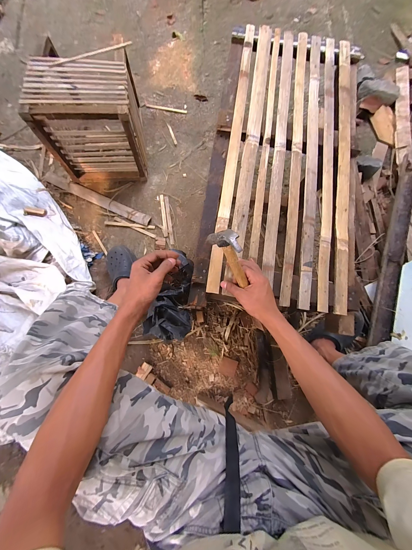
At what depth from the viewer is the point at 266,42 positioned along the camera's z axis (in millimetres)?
606

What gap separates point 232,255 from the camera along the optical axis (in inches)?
15.82

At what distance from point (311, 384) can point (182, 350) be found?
1.751 ft

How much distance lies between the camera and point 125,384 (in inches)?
15.15

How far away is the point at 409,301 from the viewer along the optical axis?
784 millimetres

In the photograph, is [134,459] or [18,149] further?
[18,149]

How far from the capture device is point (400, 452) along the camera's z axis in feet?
0.915

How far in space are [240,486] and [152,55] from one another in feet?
5.388

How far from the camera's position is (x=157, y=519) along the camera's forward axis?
0.329m

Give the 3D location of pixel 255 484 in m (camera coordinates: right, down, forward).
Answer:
(0.082, 0.345, 0.340)

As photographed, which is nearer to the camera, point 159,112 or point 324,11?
point 159,112

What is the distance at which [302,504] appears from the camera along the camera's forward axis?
33.0 centimetres

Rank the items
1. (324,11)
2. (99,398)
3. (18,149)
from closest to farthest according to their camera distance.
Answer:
1. (99,398)
2. (18,149)
3. (324,11)

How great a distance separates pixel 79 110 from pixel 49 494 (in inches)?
33.56

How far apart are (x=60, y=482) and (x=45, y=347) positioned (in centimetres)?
19.8

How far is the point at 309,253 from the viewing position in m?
0.497

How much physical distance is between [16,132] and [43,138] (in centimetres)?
43.5

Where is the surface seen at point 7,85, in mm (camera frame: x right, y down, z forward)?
(-937, -895, 971)

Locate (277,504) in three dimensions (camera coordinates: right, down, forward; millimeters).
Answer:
(114, 366, 329)

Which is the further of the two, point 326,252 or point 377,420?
point 326,252

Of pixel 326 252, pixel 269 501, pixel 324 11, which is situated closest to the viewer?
pixel 269 501

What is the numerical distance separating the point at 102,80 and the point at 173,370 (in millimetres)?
1001

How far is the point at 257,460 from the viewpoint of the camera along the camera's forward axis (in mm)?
367
